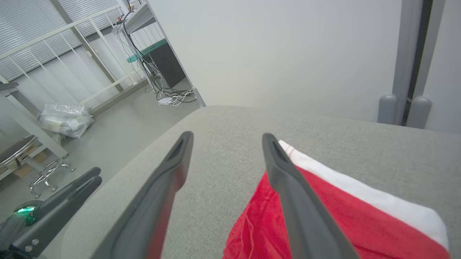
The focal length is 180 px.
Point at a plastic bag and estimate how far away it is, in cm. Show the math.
Location: (65, 120)
Endpoints: (61, 134), (70, 104)
Apparent size = √((70 - 61)² + (134 - 104)²) = 31 px
True size ≈ 36.9 cm
Depth = focal length · true size / apparent size = 180 · 36.9 / 31 = 214.3 cm
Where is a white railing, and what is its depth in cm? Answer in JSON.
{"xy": [70, 26], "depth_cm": 192.7}
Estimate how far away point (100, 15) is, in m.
2.081
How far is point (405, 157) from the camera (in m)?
0.223
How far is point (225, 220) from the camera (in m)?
0.238
